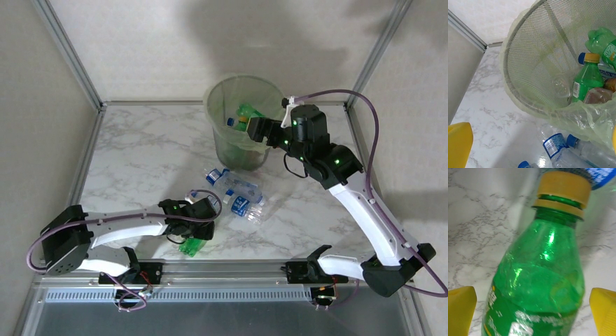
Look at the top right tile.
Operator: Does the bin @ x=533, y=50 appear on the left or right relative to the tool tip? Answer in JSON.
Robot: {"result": "left"}
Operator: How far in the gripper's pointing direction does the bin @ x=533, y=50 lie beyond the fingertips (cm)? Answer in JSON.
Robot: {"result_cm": 27.0}
